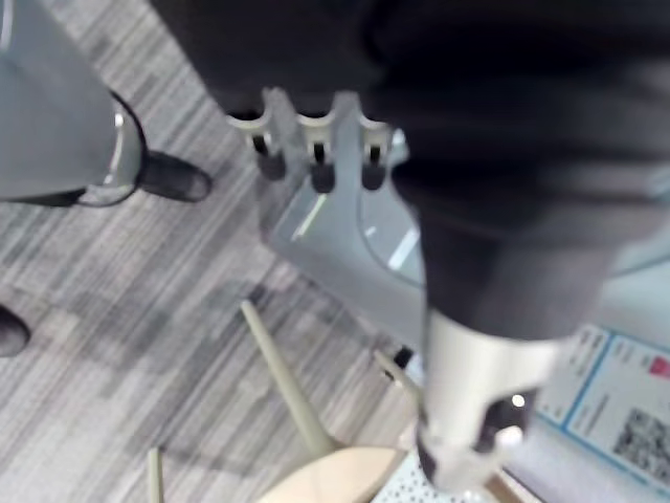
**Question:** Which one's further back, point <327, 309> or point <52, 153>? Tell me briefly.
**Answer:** Point <327, 309> is more distant.

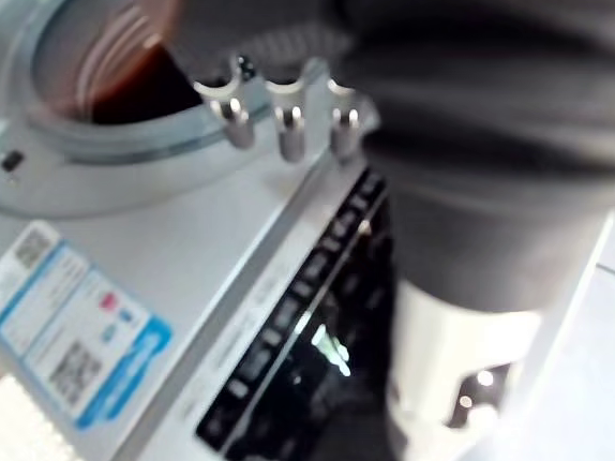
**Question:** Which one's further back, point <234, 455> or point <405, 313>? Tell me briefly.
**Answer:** Point <234, 455> is more distant.

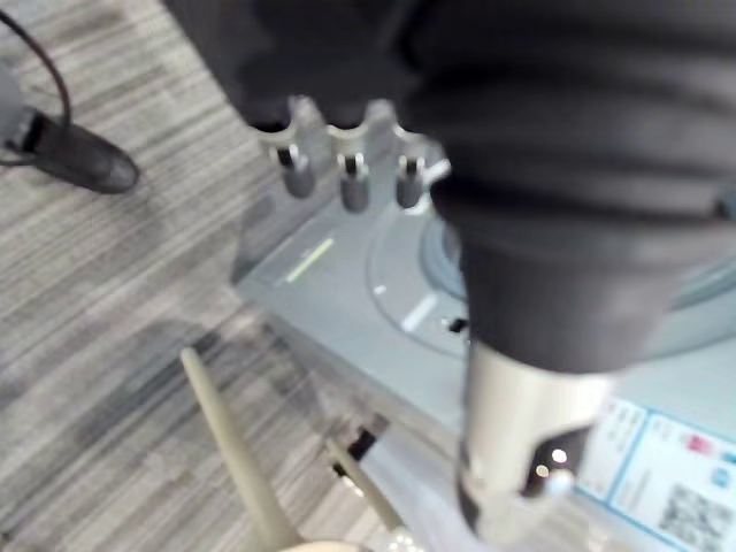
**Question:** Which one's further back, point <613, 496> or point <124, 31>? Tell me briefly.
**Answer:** Point <124, 31> is more distant.

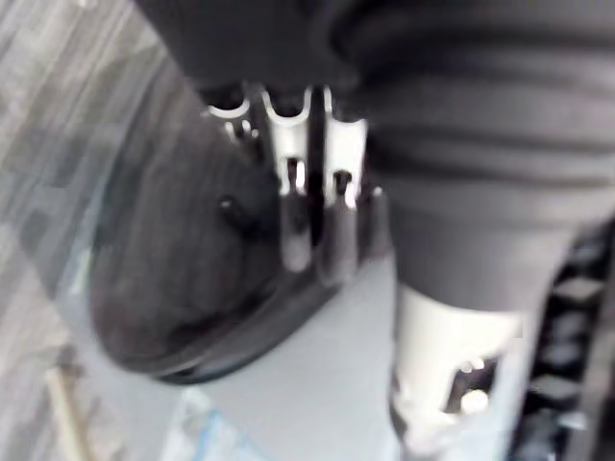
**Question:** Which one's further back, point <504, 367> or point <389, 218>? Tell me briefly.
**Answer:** Point <504, 367> is more distant.

